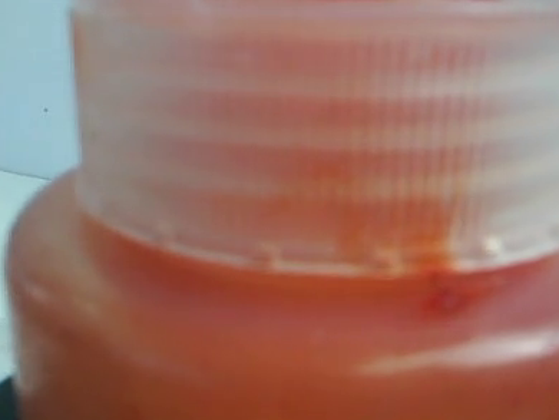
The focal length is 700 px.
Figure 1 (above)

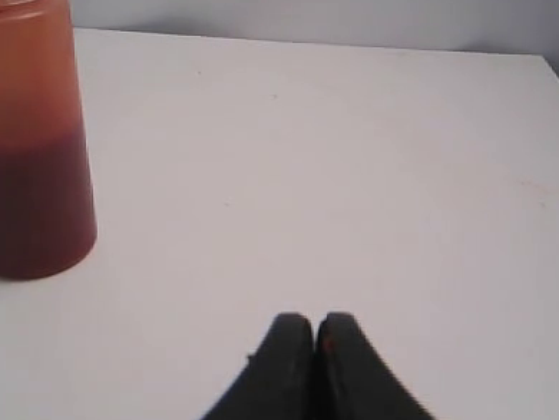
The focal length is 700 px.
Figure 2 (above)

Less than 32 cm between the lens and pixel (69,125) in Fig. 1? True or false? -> false
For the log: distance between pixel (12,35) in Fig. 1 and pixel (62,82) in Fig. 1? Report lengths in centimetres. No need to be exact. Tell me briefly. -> Roughly 5 cm in a straight line.
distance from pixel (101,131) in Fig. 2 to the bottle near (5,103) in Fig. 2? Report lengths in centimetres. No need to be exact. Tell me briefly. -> About 20 cm, straight-line.
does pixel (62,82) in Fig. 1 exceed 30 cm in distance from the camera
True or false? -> true
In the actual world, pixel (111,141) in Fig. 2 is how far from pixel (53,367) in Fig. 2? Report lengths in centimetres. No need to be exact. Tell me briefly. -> Approximately 22 cm.
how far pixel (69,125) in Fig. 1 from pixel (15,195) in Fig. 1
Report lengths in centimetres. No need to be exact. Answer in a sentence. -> It comes to 8 cm.
